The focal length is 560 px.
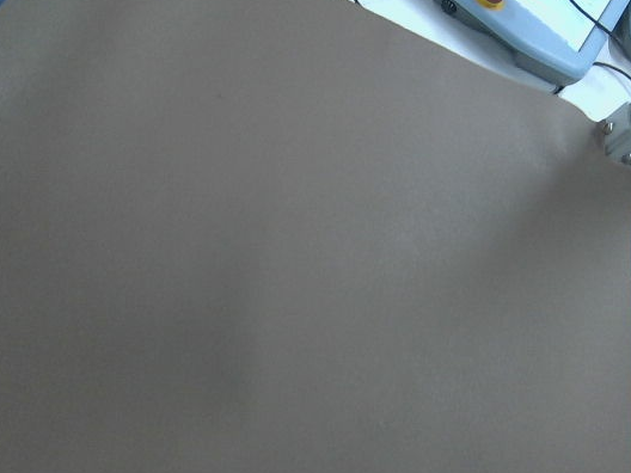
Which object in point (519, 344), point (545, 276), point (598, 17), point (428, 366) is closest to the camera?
point (428, 366)

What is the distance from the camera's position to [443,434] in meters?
0.258

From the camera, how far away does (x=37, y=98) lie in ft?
0.885

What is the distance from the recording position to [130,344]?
0.767 ft

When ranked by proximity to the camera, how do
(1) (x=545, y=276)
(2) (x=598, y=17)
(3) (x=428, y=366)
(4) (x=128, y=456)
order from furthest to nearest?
(2) (x=598, y=17) > (1) (x=545, y=276) > (3) (x=428, y=366) > (4) (x=128, y=456)

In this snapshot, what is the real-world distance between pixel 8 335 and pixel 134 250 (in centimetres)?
5.9

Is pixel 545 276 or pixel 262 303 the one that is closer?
pixel 262 303

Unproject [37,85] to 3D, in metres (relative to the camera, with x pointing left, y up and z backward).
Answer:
(0.133, 0.072, -0.273)

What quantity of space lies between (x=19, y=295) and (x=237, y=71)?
0.536 ft

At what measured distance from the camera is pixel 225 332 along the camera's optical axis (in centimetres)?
24.8

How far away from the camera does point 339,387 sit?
0.253 meters

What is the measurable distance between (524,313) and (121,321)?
0.683ft

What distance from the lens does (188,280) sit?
0.253 meters

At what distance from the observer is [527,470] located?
26.3 centimetres

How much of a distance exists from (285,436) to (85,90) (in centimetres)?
19.1

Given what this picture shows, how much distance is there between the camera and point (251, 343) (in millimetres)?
249

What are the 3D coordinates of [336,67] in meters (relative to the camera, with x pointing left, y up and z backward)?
(-0.013, 0.102, -0.340)

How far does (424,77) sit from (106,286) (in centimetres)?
23.6

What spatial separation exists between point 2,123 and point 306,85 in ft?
0.514

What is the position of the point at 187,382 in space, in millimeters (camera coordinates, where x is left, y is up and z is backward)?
(54, -61, -234)

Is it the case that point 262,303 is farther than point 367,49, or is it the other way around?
point 367,49

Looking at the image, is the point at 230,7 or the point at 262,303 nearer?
the point at 262,303

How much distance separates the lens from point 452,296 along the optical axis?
293 millimetres
